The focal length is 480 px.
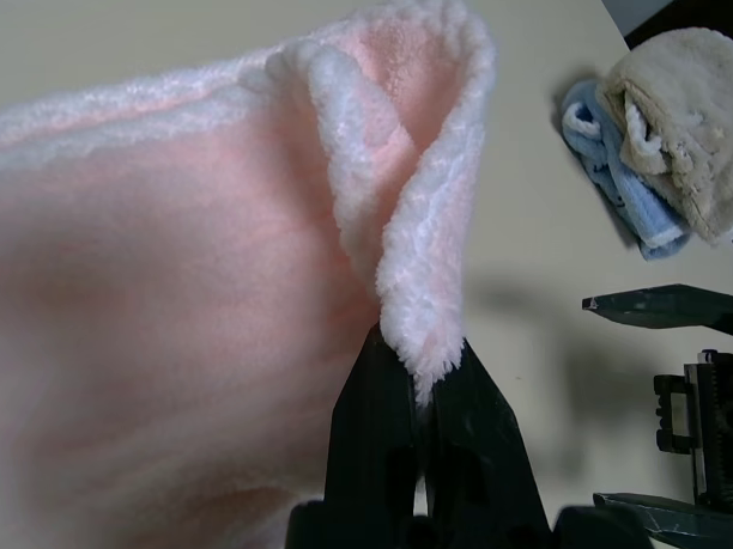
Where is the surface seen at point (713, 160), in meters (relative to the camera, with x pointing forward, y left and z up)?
(0.337, -0.248, 0.081)

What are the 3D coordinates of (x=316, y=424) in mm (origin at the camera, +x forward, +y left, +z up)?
(144, 15, -46)

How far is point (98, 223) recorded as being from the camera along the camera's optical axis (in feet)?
0.46

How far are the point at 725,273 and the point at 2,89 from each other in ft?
1.94

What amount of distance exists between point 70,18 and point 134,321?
14.2 centimetres

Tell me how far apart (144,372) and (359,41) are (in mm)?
116

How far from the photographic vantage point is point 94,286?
13.7 centimetres

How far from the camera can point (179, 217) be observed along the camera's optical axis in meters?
0.15

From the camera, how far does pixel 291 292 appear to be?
6.15 inches

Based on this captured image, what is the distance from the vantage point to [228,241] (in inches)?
6.11

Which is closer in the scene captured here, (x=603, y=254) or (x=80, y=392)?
(x=80, y=392)

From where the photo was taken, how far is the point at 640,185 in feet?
1.20

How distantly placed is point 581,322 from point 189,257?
0.867ft

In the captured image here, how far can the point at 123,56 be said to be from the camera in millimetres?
200

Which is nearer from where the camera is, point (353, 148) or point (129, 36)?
point (353, 148)

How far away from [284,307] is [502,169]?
0.23m

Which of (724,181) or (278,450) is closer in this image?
(278,450)

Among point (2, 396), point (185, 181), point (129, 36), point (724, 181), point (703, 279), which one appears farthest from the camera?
point (703, 279)

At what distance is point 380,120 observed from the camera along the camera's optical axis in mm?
131

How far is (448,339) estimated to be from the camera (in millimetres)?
91

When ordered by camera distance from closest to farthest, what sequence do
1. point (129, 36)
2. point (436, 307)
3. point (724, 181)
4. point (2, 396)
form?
point (436, 307)
point (2, 396)
point (129, 36)
point (724, 181)

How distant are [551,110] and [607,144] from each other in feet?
0.18

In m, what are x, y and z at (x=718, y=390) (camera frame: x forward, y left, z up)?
(0.208, -0.156, -0.052)
